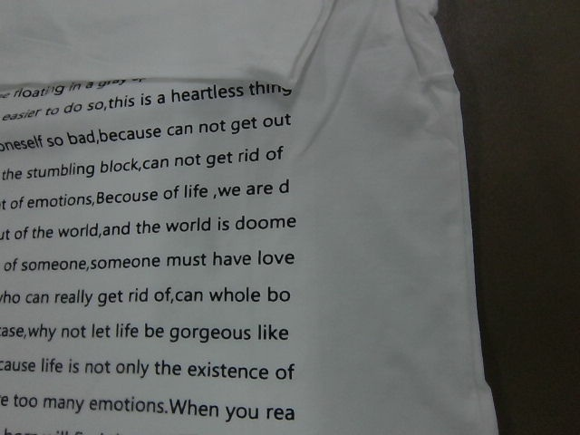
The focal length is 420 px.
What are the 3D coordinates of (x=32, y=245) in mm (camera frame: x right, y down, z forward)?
(-183, 20, 296)

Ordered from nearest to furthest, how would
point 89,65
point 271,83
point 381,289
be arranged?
point 381,289 < point 271,83 < point 89,65

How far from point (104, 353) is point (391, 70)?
256 mm

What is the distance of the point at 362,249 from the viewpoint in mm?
247

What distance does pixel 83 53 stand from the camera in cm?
31.2

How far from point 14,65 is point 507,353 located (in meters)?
0.393

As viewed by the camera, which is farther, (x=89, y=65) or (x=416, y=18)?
(x=89, y=65)

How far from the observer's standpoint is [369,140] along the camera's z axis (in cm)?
25.7

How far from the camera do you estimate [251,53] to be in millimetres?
280

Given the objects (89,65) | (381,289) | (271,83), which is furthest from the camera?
(89,65)

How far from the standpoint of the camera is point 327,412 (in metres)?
0.237

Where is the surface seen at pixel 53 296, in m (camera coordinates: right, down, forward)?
(-0.162, 0.055, 0.285)

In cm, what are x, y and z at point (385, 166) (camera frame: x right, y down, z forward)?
(5.7, -3.0, 25.3)

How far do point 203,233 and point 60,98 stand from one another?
6.01 inches

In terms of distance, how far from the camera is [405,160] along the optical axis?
0.251 m

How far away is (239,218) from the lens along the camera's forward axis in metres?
0.268

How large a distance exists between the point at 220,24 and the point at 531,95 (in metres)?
0.205

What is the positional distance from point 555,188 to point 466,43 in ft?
0.338

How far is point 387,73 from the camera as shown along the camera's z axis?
259 millimetres

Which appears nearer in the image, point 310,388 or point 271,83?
point 310,388

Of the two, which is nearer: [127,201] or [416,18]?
[416,18]

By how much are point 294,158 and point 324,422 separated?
15.7cm

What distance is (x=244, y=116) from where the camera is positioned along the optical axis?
0.914 ft
